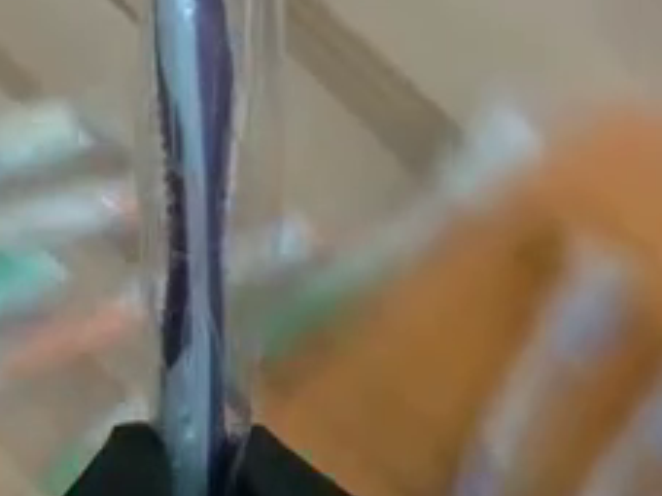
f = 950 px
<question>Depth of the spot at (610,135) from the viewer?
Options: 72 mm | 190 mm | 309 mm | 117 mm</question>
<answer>309 mm</answer>
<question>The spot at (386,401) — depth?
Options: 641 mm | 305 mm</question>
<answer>305 mm</answer>
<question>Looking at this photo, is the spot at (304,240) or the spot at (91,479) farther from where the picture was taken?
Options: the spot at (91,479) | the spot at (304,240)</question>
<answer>the spot at (304,240)</answer>
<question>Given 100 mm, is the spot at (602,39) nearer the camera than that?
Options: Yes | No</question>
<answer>No</answer>
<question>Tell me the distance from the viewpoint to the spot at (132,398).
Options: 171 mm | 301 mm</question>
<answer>301 mm</answer>
